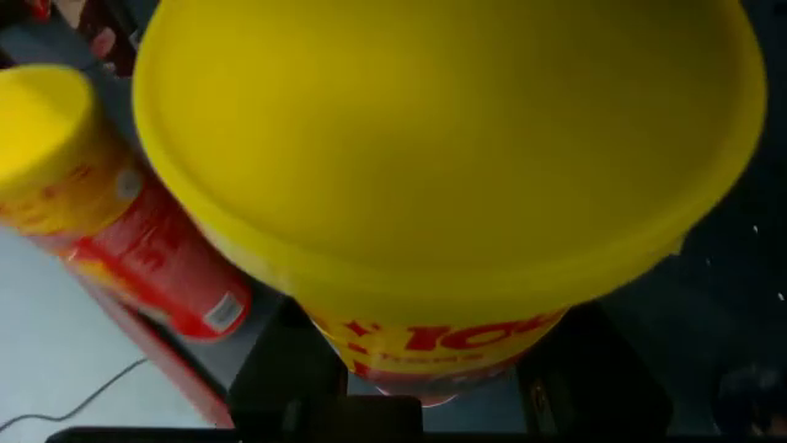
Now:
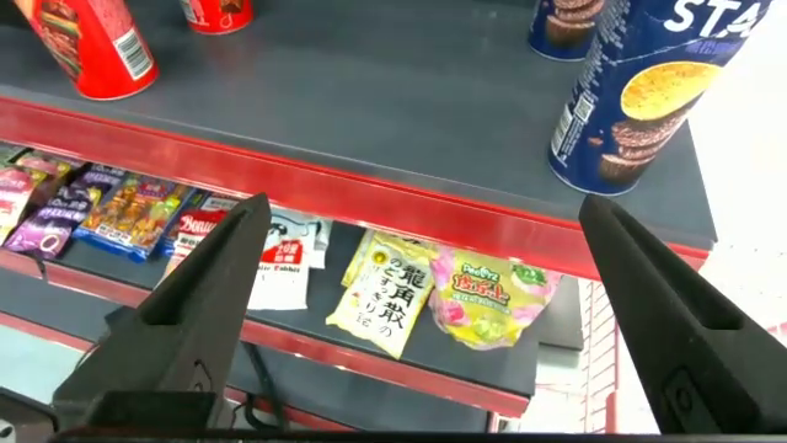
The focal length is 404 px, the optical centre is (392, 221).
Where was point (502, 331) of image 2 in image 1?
out of view
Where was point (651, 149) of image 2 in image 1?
out of view
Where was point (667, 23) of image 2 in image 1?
out of view
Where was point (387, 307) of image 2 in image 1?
out of view
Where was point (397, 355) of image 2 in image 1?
out of view
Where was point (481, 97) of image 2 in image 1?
out of view
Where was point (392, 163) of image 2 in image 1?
out of view
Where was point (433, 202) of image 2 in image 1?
out of view
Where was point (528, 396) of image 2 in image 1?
out of view
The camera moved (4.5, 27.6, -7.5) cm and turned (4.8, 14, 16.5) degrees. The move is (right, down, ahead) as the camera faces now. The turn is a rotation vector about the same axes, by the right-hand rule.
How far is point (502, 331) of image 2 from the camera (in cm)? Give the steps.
In image 1: out of view, so can't triangulate
Estimated depth ≈ 59.4 cm
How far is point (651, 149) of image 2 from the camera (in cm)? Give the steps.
In image 1: out of view, so can't triangulate
Estimated depth ≈ 24.3 cm
